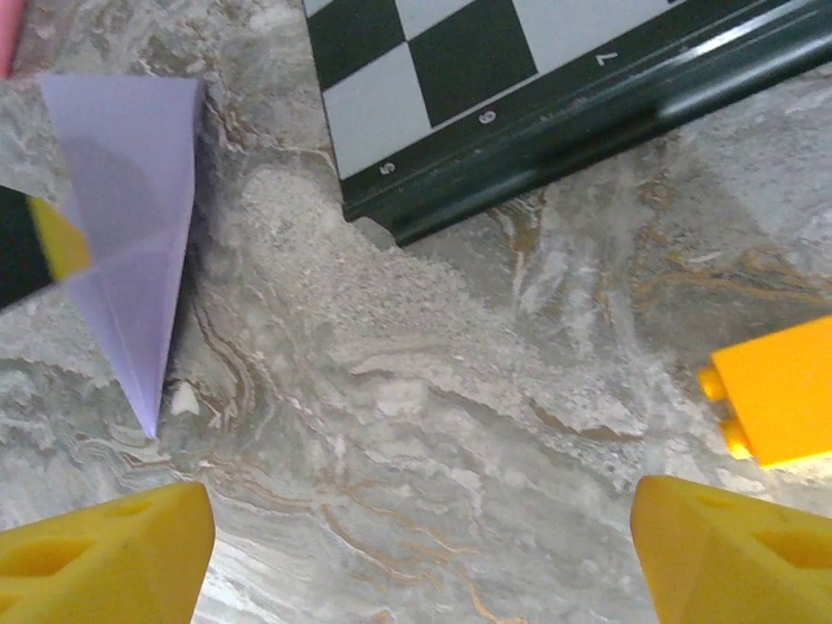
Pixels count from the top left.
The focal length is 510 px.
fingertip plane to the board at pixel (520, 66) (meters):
0.11
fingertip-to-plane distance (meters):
0.27
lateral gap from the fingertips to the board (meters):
right: 0.03
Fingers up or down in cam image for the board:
up
